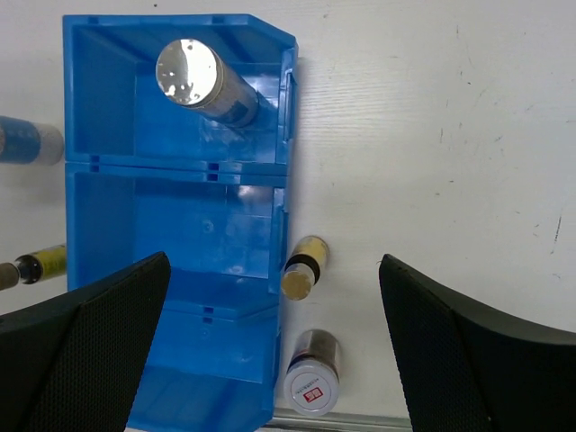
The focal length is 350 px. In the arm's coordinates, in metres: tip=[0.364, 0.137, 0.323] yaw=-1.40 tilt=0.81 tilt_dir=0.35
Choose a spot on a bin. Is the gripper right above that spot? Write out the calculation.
Bin: at (181, 175)
Going straight down, the gripper lands at: (326, 213)
Gap right in the image: about -0.142 m
Gap up in the image: about 0.043 m
Image right, in the arm's axes = (cos(yaw), sin(yaw)) = (cos(-1.40), sin(-1.40)) = (0.170, -0.985)
Image up, in the arm's axes = (-sin(yaw), cos(yaw)) = (0.985, 0.170)
Move = gap right * image right + gap up * image up = -0.142 * (0.170, -0.985) + 0.043 * (0.985, 0.170) = (0.018, 0.147) m
Target = tip + move = (0.364, 0.137) + (0.018, 0.147) = (0.382, 0.284) m
Length of the move = sqrt(0.018^2 + 0.147^2) = 0.148 m
Lined up (within 0.02 m)? 0.148 >= 0.02, so no
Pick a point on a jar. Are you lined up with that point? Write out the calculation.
Jar: at (310, 379)
Going straight down, the gripper lands at: (326, 213)
Gap right in the image: about -0.007 m
Gap up in the image: about -0.175 m
Image right, in the arm's axes = (cos(yaw), sin(yaw)) = (cos(-1.40), sin(-1.40)) = (0.170, -0.985)
Image up, in the arm's axes = (-sin(yaw), cos(yaw)) = (0.985, 0.170)
Move = gap right * image right + gap up * image up = -0.007 * (0.170, -0.985) + (-0.175) * (0.985, 0.170) = (-0.174, -0.023) m
Target = tip + move = (0.364, 0.137) + (-0.174, -0.023) = (0.190, 0.114) m
Length of the move = sqrt((-0.174)^2 + (-0.023)^2) = 0.176 m
Lined up (within 0.02 m)? 0.176 >= 0.02, so no
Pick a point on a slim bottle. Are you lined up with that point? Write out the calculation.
Slim bottle: at (301, 266)
Going straight down, the gripper lands at: (326, 213)
Gap right in the image: about -0.012 m
Gap up in the image: about -0.042 m
Image right, in the arm's axes = (cos(yaw), sin(yaw)) = (cos(-1.40), sin(-1.40)) = (0.170, -0.985)
Image up, in the arm's axes = (-sin(yaw), cos(yaw)) = (0.985, 0.170)
Move = gap right * image right + gap up * image up = -0.012 * (0.170, -0.985) + (-0.042) * (0.985, 0.170) = (-0.043, 0.005) m
Target = tip + move = (0.364, 0.137) + (-0.043, 0.005) = (0.321, 0.142) m
Length of the move = sqrt((-0.043)^2 + 0.005^2) = 0.043 m
Lined up (within 0.02 m)? 0.043 >= 0.02, so no
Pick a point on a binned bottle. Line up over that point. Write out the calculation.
Binned bottle: at (202, 81)
Going straight down, the gripper lands at: (326, 213)
Gap right in the image: about -0.098 m
Gap up in the image: about 0.122 m
Image right, in the arm's axes = (cos(yaw), sin(yaw)) = (cos(-1.40), sin(-1.40)) = (0.170, -0.985)
Image up, in the arm's axes = (-sin(yaw), cos(yaw)) = (0.985, 0.170)
Move = gap right * image right + gap up * image up = -0.098 * (0.170, -0.985) + 0.122 * (0.985, 0.170) = (0.104, 0.117) m
Target = tip + move = (0.364, 0.137) + (0.104, 0.117) = (0.468, 0.254) m
Length of the move = sqrt(0.104^2 + 0.117^2) = 0.157 m
Lined up to begin with (within 0.02 m)? 0.157 >= 0.02, so no
